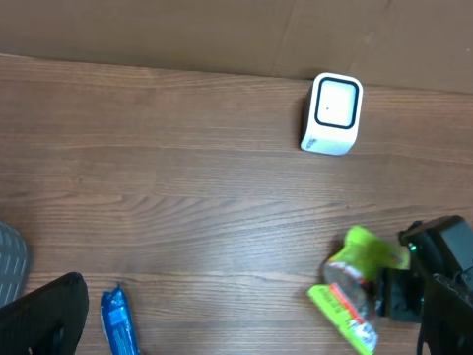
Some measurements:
How long would the white barcode scanner @ [336, 92] be if I held it up to a ruler? (in inches) Tell me briefly. -> Estimated 5.4 inches.
What's the actual width across the white barcode scanner @ [336, 92]? (in inches) Tell me briefly. -> Just about 3.6 inches.
how far away is the white barcode scanner @ [336, 92] from the camera in this shot
(in inches) Tell me briefly. -> Depth: 21.7 inches.
